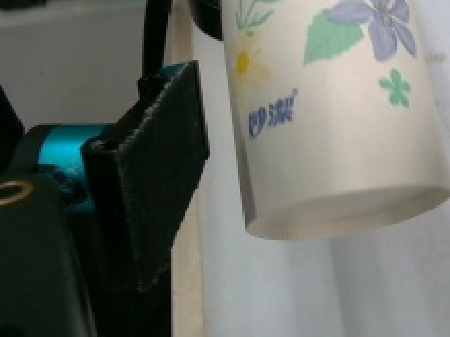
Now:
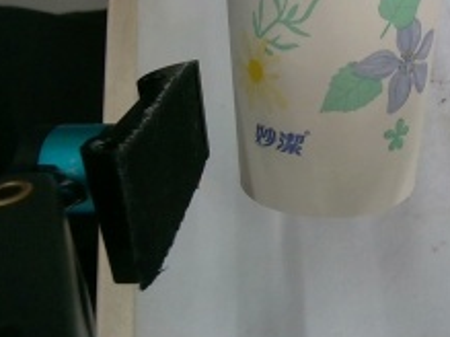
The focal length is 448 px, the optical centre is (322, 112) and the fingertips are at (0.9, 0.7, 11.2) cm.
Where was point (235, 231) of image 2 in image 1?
[291, 285]
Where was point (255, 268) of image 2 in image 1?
[313, 317]
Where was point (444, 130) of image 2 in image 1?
out of view
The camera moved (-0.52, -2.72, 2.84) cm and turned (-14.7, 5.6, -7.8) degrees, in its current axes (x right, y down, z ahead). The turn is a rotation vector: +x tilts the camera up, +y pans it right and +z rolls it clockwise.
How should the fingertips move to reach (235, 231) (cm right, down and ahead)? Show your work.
Match in image 1: (291, 285)
Lens distortion: small
Without the rotation = (291, 285) rotated by (14.7, -5.6, 7.8) degrees = (235, 156)
Shift in y = 156 - 231 = -75 px
Pixels from centre = 156 - 112 = 44 px
Depth = (focal length × move down - pixels from centre × move ahead) / shift = (448 × (-2.72) - 44 × 2.84) / (-75) = (-1218.56 - 124.96) / (-75) = -1343.52 / (-75) = 17.9 cm
Right of the camera = (x - centre x) × depth / focal length = (235 - 322) × 17.9 / 448 = -3.5 cm
Down from the camera = (y - centre y) × depth / focal length = (231 - 112) × 17.9 / 448 = 4.8 cm
From the fingertips = (right, down, depth) - fingertips = (-3.5, 4.8, 17.9) - (0.9, 0.7, 11.2) = (-4.4, 4.1, 6.7) cm
Between the fingers? no
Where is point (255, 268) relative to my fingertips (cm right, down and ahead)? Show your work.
Match in image 1: (313, 317)
Lens distortion: small
Without the rotation = (313, 317) rotated by (14.7, -5.6, 7.8) degrees = (253, 186)
Shift in y = 186 - 268 = -82 px
Pixels from centre = 186 - 112 = 74 px
Depth = (focal length × move down - pixels from centre × move ahead) / shift = (448 × (-2.72) - 74 × 2.84) / (-82) = (-1218.56 - 210.16) / (-82) = -1428.72 / (-82) = 17.4 cm
Right of the camera = (x - centre x) × depth / focal length = (255 - 322) × 17.4 / 448 = -2.6 cm
Down from the camera = (y - centre y) × depth / focal length = (268 - 112) × 17.4 / 448 = 6.1 cm
From the fingertips = (right, down, depth) - fingertips = (-2.6, 6.1, 17.4) - (0.9, 0.7, 11.2) = (-3.5, 5.4, 6.2) cm
Between the fingers? no
